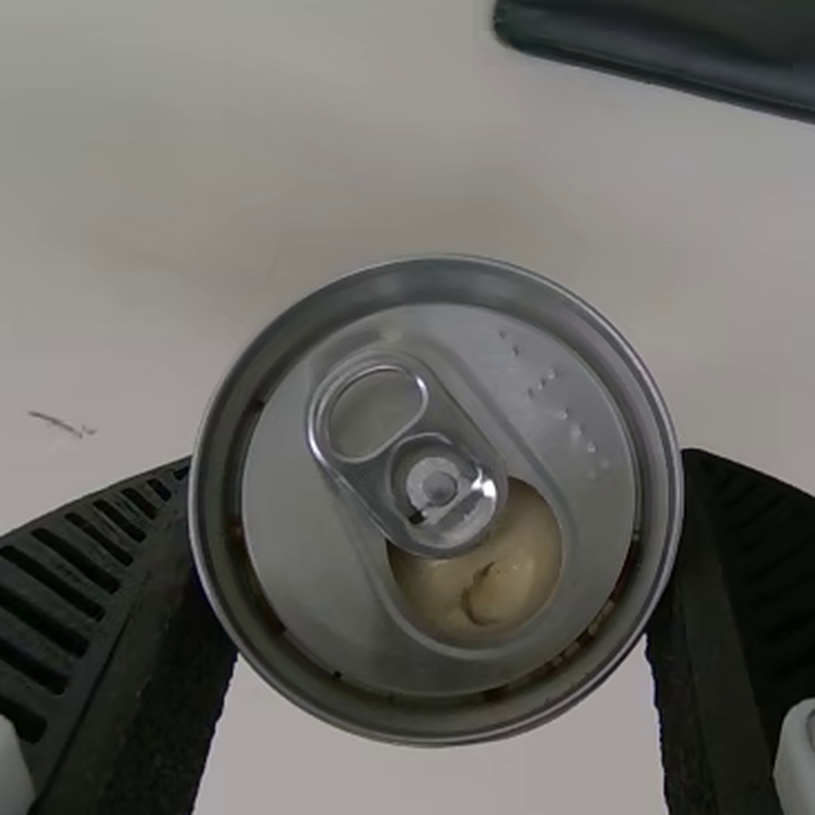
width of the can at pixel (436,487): 5 centimeters
